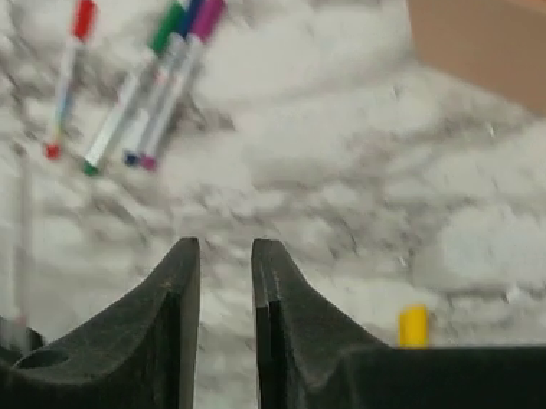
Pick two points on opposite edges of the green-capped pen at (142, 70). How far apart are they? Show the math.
Real span ≈ 14.0 cm
Endpoints: (86, 174), (179, 3)
Span in pixels = √((179 − 86)² + (174 − 3)²) = 195 px
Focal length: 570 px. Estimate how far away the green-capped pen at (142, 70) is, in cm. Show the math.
Distance = focal length × real span / span in pixels = 570 × 14.0 / 195 = 40.9 cm
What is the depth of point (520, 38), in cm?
26.0
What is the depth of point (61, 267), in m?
0.372
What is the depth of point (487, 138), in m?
0.310
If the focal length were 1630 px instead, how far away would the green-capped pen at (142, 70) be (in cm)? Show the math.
Distance = focal length × real span / span in pixels = 1630 × 14.0 / 195 = 117.0 cm
